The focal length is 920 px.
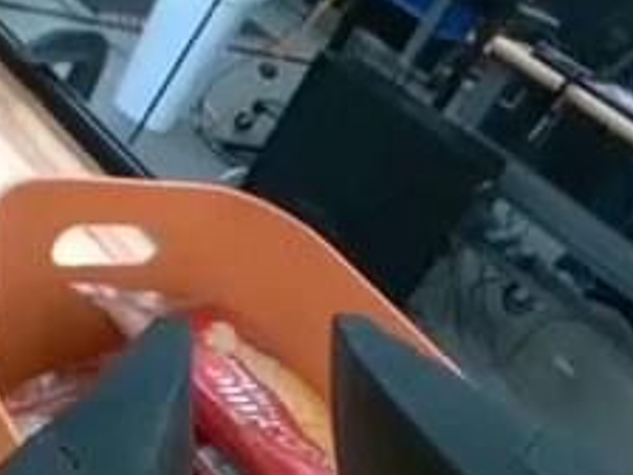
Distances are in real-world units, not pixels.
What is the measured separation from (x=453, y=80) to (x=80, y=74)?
2194 millimetres

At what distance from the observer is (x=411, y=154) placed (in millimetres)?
2499

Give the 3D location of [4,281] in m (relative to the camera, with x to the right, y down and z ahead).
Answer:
(-0.121, 0.017, 0.344)

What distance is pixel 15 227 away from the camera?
0.341 meters

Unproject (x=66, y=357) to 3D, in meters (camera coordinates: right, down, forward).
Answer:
(-0.108, 0.052, 0.387)

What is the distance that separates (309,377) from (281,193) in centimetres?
230.6

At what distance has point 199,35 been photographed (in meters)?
2.892

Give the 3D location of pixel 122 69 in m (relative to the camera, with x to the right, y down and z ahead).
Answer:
(-0.700, -0.605, 3.220)

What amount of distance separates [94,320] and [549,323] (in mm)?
2959

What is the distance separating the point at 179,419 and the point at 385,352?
2.3 centimetres

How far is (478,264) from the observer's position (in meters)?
3.088

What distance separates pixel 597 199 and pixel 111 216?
259.0 centimetres

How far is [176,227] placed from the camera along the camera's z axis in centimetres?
40.9

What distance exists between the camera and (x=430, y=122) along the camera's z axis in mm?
2468

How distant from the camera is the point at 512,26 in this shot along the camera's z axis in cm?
301.6

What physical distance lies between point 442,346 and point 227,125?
123.1cm

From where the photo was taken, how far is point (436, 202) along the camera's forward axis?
250.8 cm

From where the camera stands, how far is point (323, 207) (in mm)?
2634
